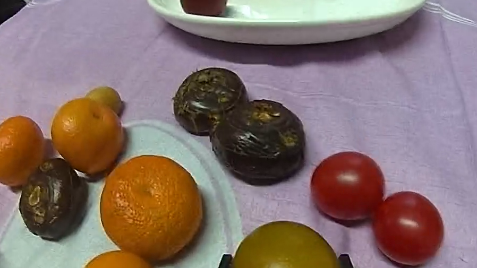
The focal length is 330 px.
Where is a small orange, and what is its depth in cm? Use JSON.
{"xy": [150, 206], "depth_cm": 11.7}
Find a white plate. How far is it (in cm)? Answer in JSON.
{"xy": [306, 9], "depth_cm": 25.3}
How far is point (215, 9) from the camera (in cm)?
22.8
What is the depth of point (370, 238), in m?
0.138
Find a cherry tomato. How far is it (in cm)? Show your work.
Location: (348, 184)
Edges: (311, 186), (384, 186)
Span in the image = 384 - 311 = 73 px
Physical span ~ 3.0 cm
Distance = focal length * physical span / span in the image = 330 * 3.0 / 73 = 13.6 cm
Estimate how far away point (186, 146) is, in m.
0.173
